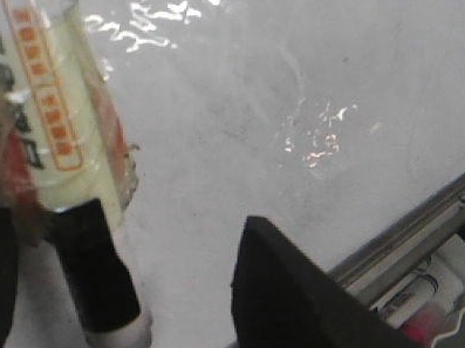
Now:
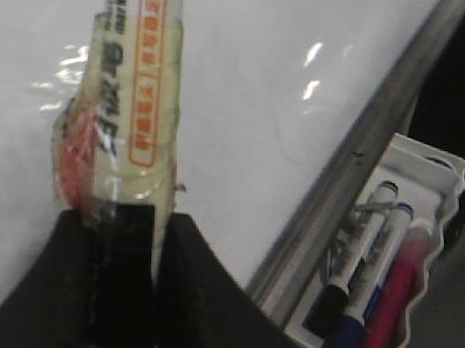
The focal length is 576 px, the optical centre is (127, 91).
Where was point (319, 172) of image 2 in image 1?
[426, 198]
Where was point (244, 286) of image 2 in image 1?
[334, 262]
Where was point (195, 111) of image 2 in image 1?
[358, 83]
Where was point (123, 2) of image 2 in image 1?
moved
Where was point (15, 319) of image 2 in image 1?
on the gripper
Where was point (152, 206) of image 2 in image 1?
moved
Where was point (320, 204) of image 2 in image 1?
[419, 226]
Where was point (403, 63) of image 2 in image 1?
out of view
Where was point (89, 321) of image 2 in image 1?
on the gripper
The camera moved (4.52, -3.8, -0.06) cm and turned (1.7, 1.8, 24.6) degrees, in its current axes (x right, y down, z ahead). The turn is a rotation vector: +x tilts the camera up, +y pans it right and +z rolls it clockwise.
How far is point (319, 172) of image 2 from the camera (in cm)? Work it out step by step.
Same point in image 1: (426, 198)
Lens distortion: small
Corrected for the turn = (426, 198) rotated by (-1.7, -1.8, -24.6) degrees = (425, 84)
Parallax in x = 425 - 319 = 106 px
Pixels from centre = 425 - 127 = 298 px
Depth = (focal length * move right - pixels from centre * move ahead) / parallax = (576 * 4.52 - 298 * (-0.06)) / 106 = (2603.52 - (-17.88)) / 106 = 2621.4 / 106 = 24.7 cm
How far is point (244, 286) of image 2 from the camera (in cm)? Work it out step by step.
Same point in image 1: (334, 262)
Lens distortion: small
Corrected for the turn = (334, 262) rotated by (-1.7, -1.8, -24.6) degrees = (371, 180)
Parallax in x = 371 - 244 = 127 px
Pixels from centre = 371 - 127 = 244 px
Depth = (focal length * move right - pixels from centre * move ahead) / parallax = (576 * 4.52 - 244 * (-0.06)) / 127 = (2603.52 - (-14.64)) / 127 = 2618.16 / 127 = 20.6 cm
